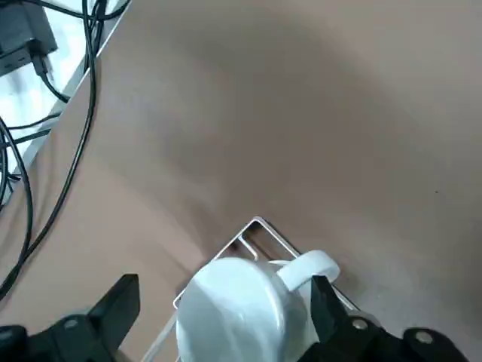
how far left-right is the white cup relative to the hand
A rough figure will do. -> right by 1 cm
